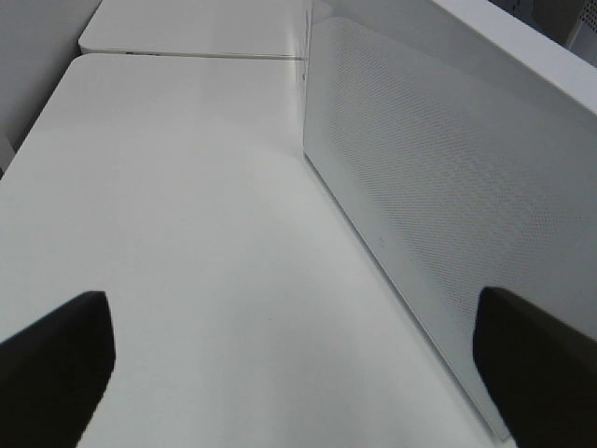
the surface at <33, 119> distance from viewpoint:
576mm.
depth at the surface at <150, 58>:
648mm.
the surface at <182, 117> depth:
560mm.
